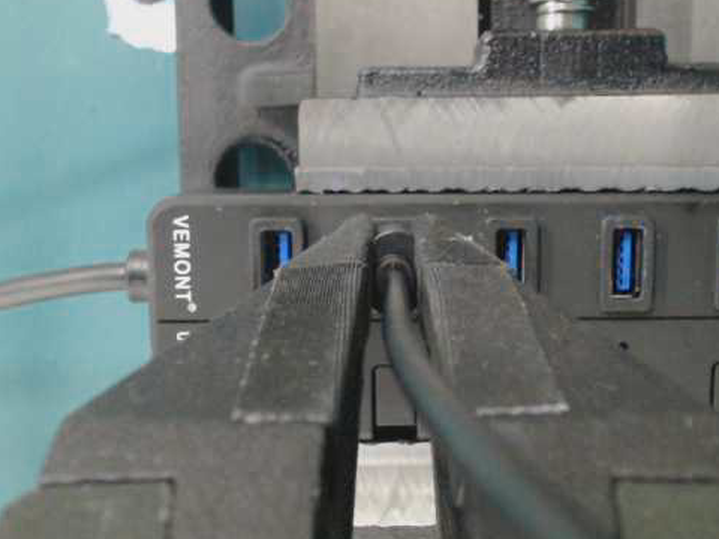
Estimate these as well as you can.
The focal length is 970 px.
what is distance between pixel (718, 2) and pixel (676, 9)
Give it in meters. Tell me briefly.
approx 0.008 metres

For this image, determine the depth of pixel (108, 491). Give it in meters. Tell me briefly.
I'd estimate 0.084 metres.

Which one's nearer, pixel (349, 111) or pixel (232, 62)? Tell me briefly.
The closer one is pixel (349, 111).

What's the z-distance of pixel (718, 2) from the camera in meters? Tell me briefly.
Looks like 0.189 metres.

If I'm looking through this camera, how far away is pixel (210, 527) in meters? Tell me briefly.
Around 0.080 metres.

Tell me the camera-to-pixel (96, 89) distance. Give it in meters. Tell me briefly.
About 0.224 metres.

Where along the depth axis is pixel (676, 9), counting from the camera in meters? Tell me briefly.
0.190 metres from the camera.

